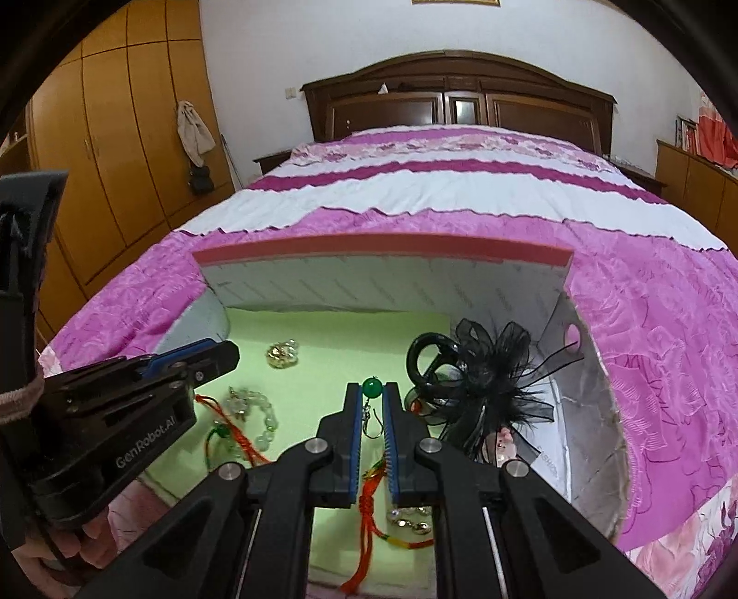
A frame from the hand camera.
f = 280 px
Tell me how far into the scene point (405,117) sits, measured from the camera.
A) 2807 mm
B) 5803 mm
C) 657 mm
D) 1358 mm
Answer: D
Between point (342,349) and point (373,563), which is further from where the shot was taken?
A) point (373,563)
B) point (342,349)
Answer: B
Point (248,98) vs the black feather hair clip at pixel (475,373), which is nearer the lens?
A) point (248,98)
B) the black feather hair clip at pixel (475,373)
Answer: B
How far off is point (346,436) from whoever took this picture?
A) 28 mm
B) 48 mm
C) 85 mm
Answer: C
